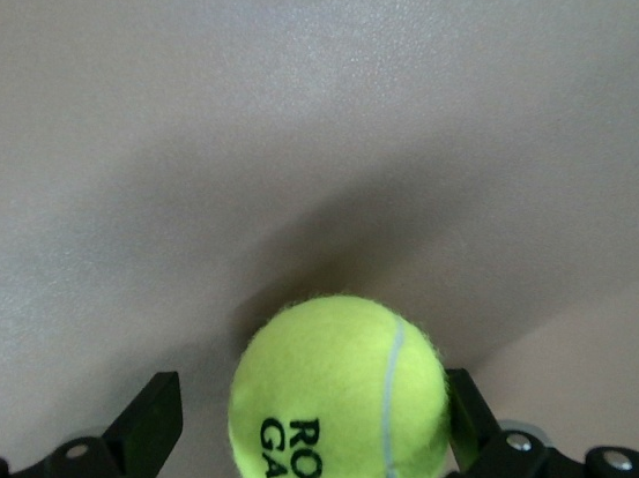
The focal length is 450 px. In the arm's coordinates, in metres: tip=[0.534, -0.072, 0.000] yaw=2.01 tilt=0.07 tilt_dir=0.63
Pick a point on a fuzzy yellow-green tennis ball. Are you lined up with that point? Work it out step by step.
Fuzzy yellow-green tennis ball: pixel (337, 400)
Where the gripper would land: (313, 380)
Error right in the image ≈ 0.008 m
Error up in the image ≈ 0.020 m (measured parallel to the ground, though from here the point appears below the landing spot)
Image right, in the arm's axes = (cos(yaw), sin(yaw)) = (cos(2.01), sin(2.01)) = (-0.425, 0.905)
Image up, in the arm's axes = (-sin(yaw), cos(yaw)) = (-0.905, -0.425)
Move = error right * image right + error up * image up = 0.008 * (-0.425, 0.905) + 0.020 * (-0.905, -0.425) = (-0.022, -0.001) m
Goal = tip + move = (0.534, -0.072) + (-0.022, -0.001) = (0.512, -0.073) m
Length of the move = sqrt((-0.022)^2 + (-0.001)^2) = 0.022 m
Lined up (within 0.02 m)? 0.022 >= 0.02, so no
